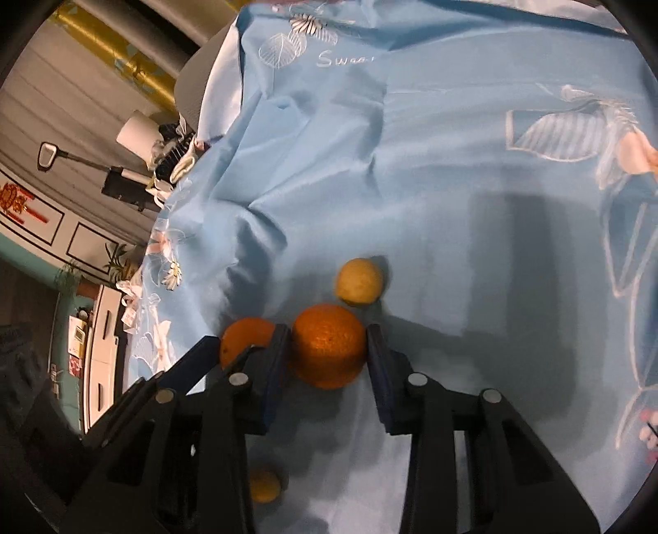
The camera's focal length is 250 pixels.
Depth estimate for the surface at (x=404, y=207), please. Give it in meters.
0.145 m
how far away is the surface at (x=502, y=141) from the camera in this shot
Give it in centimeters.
9.9 cm
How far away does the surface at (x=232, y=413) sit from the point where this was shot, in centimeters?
6.1 cm
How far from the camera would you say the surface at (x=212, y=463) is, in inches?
1.7 in
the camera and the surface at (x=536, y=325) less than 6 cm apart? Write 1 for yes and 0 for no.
0
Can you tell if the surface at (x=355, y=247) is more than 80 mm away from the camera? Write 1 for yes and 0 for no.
1
